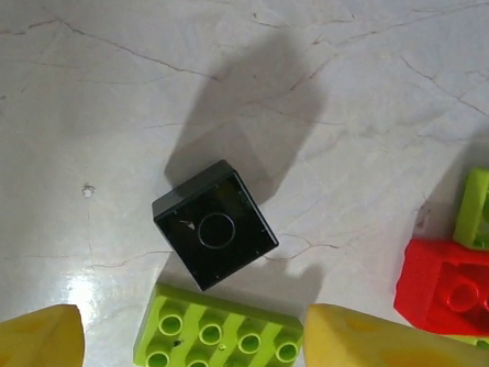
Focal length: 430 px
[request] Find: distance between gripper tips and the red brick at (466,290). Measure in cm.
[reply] About 12.9 cm.
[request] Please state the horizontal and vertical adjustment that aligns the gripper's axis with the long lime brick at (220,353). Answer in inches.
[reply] 0.5 in to the right, 2.7 in down.
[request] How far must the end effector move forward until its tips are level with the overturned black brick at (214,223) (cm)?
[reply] About 5.3 cm.
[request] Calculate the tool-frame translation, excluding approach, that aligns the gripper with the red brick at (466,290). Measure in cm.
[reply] 10.6 cm to the right, 4.3 cm down.
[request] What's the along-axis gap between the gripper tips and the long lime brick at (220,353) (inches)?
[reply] About 2.0 in.
